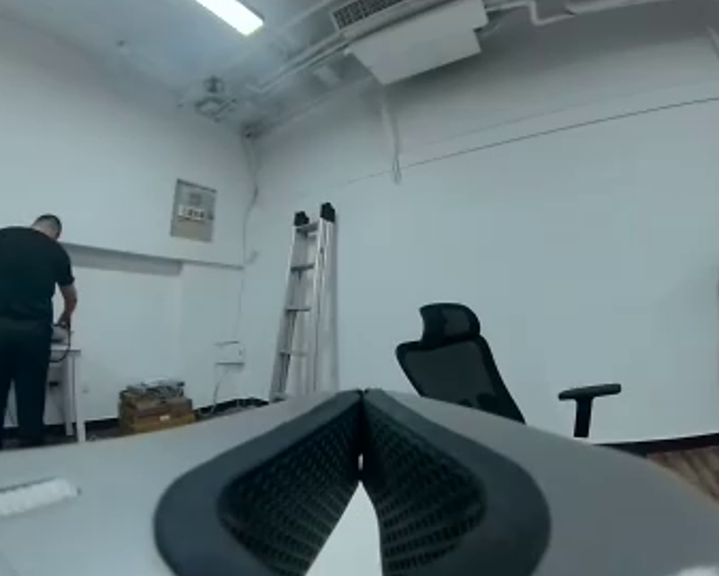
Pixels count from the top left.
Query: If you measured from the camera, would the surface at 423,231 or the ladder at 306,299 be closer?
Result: Of the surface at 423,231 and the ladder at 306,299, the one in front from the camera's view is the surface at 423,231.
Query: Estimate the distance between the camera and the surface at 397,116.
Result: The distance between the lens and the surface at 397,116 is 2.38 metres.
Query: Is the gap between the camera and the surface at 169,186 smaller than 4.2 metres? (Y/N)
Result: Y
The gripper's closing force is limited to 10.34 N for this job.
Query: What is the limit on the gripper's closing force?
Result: 10.34 N
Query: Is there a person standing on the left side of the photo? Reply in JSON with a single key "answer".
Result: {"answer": "yes"}
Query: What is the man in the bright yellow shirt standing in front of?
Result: His shirt is dark, not yellow; a table.
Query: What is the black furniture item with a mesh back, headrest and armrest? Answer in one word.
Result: Chair
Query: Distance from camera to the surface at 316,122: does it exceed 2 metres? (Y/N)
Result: Y
